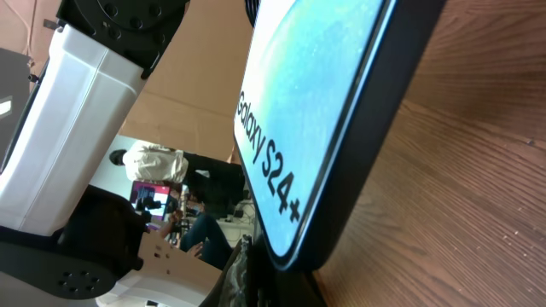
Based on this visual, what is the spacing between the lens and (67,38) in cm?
16.1

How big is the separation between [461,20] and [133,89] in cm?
41.3

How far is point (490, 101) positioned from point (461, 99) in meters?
0.037

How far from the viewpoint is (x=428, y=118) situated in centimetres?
37.9

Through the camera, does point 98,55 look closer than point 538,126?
Yes

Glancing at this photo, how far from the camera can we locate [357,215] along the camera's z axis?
468 millimetres

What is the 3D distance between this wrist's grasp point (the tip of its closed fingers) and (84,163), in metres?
0.192

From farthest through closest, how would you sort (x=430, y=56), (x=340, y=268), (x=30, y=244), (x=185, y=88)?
(x=185, y=88) → (x=340, y=268) → (x=430, y=56) → (x=30, y=244)

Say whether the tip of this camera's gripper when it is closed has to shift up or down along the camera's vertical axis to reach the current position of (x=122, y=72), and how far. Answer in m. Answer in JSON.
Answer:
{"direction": "up", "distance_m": 0.087}

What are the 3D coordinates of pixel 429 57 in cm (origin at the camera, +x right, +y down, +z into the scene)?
(23.1, -13.8, 39.9)

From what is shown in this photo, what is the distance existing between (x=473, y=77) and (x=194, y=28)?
2.306ft

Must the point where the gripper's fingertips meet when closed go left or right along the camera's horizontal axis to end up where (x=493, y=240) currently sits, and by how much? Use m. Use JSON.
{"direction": "right", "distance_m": 0.224}

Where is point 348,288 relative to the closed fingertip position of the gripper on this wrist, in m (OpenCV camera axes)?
(0.127, 0.186, 0.351)

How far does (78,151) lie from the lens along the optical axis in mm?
207

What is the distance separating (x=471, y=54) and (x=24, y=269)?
0.528 metres

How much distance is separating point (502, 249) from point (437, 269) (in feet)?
0.247

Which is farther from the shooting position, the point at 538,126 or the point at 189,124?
the point at 189,124

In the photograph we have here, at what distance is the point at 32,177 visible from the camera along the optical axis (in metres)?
0.209

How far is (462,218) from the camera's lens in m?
0.306

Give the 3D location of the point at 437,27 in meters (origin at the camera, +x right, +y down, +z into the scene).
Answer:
(0.243, -0.182, 0.399)

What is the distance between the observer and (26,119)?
191 mm

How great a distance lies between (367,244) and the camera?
43.0 centimetres

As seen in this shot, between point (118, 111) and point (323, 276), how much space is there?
1.505 feet

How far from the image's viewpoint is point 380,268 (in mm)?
397

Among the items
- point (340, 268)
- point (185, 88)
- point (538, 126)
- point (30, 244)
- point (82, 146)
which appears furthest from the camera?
point (185, 88)

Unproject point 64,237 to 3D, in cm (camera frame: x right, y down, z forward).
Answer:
(-18.9, 7.8, 25.2)
